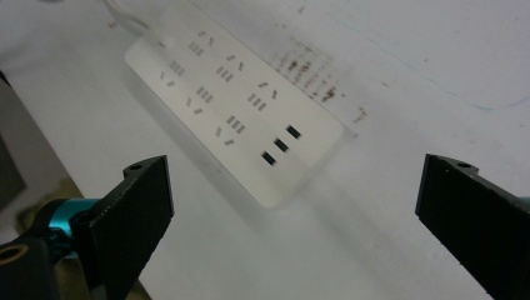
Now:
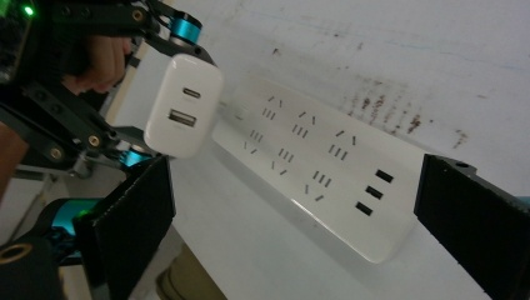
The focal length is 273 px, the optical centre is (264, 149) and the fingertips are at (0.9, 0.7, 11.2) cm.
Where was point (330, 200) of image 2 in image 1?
[239, 146]
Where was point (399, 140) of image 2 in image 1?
[314, 104]
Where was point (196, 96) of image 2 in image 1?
out of view
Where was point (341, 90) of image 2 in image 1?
[274, 47]
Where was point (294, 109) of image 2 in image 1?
[224, 51]
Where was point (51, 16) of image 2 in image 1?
out of view
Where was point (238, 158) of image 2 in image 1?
[151, 87]
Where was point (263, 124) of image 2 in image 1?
[187, 57]
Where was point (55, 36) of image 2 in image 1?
out of view
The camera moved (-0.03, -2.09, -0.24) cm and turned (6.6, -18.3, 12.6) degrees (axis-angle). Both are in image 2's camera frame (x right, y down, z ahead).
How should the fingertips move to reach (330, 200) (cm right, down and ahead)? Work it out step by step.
Match in image 1: (239, 146)
Lens distortion: small
Corrected for the turn = (239, 146) rotated by (-6.6, 18.3, -12.6) degrees = (330, 174)
Shift in y = 174 - 200 = -26 px
Pixels from centre = 174 - 149 = 25 px
Depth = (focal length * move down - pixels from centre * move ahead) / shift = (273 * (-2.09) - 25 * (-0.24)) / (-26) = (-570.57 - (-6)) / (-26) = -564.57 / (-26) = 21.7 cm
Right of the camera = (x - centre x) * depth / focal length = (330 - 264) * 21.7 / 273 = 5.2 cm
Down from the camera = (y - centre y) * depth / focal length = (200 - 149) * 21.7 / 273 = 4.1 cm
From the fingertips = (right, down, depth) - fingertips = (5.2, 4.1, 21.7) - (0.9, 0.7, 11.2) = (4.3, 3.4, 10.5) cm
Would the fingertips close on that exact spot? no
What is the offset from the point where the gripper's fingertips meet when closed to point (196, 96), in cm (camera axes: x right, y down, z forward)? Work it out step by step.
Match in image 1: out of view, so can't triangulate
Depth ~ 12.8 cm
Right of the camera = (x - centre x) * depth / focal length = (196 - 264) * 12.8 / 273 = -3.2 cm
Down from the camera = (y - centre y) * depth / focal length = (96 - 149) * 12.8 / 273 = -2.5 cm
From the fingertips = (right, down, depth) - fingertips = (-3.2, -2.5, 12.8) - (0.9, 0.7, 11.2) = (-4.1, -3.2, 1.6) cm
Would the fingertips close on that exact spot? no
